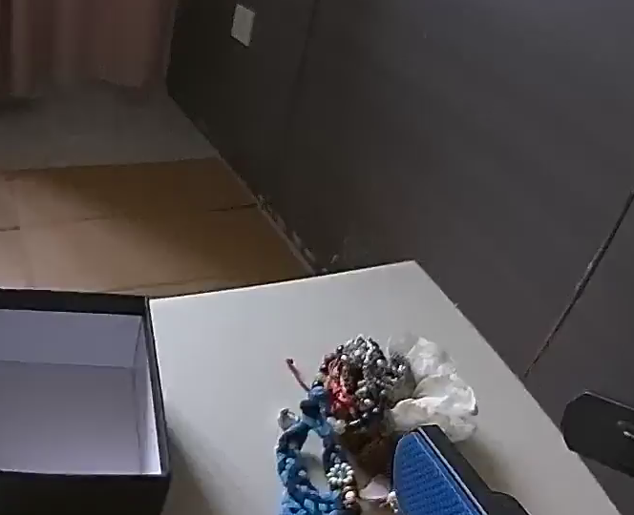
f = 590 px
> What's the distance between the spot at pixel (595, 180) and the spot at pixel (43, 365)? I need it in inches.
Around 26.8 inches, point to point.
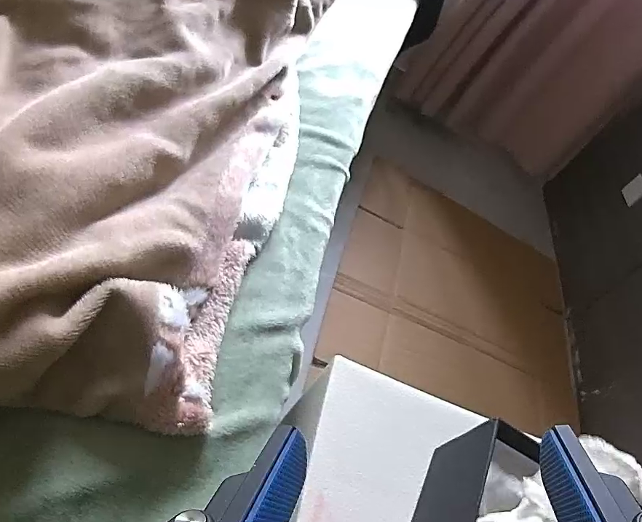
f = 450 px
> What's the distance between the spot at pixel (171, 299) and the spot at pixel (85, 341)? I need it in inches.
Around 1.8 inches, point to point.
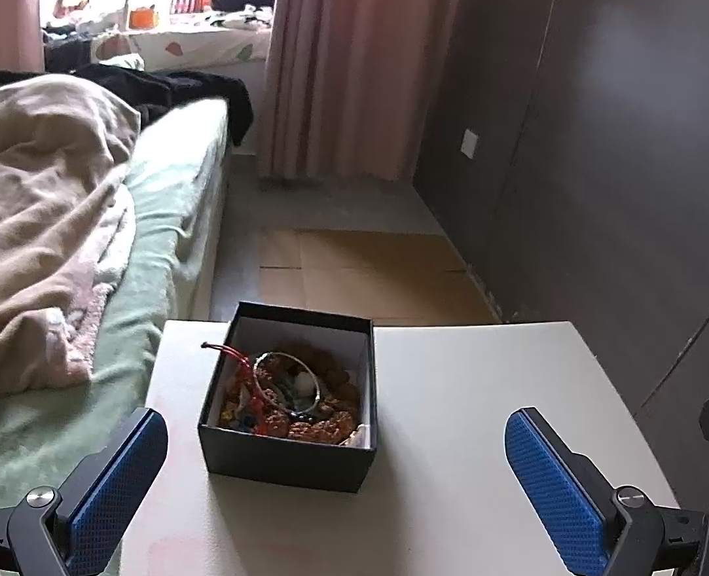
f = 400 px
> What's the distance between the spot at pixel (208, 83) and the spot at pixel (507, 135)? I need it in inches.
Around 35.5 inches, point to point.
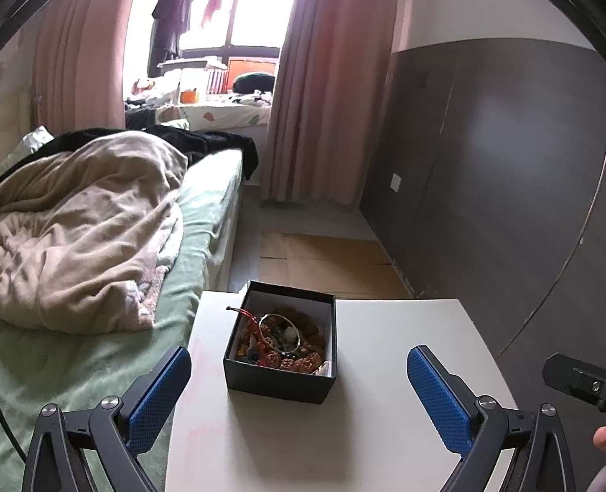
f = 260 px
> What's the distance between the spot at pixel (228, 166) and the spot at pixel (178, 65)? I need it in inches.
Around 45.0 inches, point to point.
